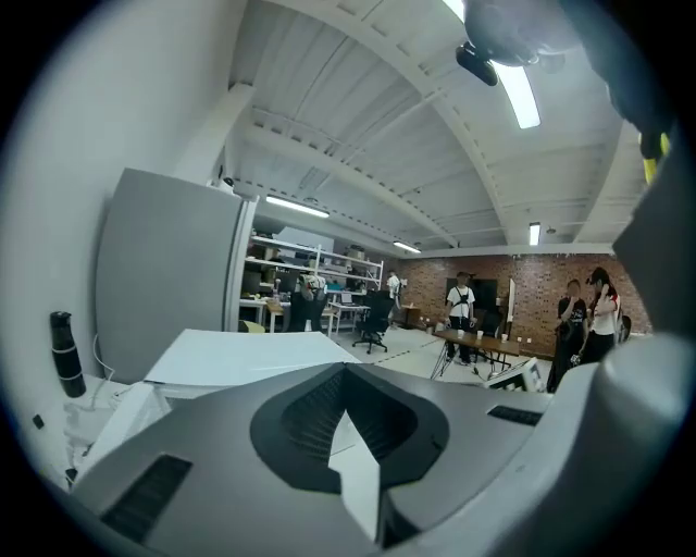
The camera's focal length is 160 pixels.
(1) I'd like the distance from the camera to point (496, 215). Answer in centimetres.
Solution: Approximately 272.5 centimetres.
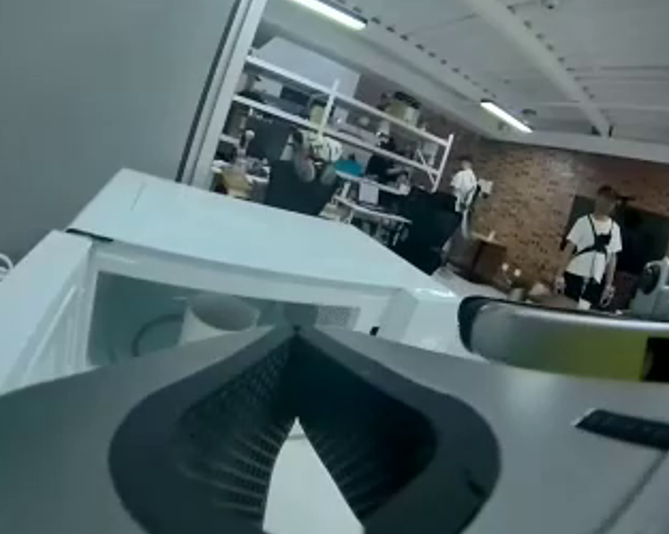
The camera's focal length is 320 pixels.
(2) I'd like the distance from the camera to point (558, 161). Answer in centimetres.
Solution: Approximately 458.2 centimetres.
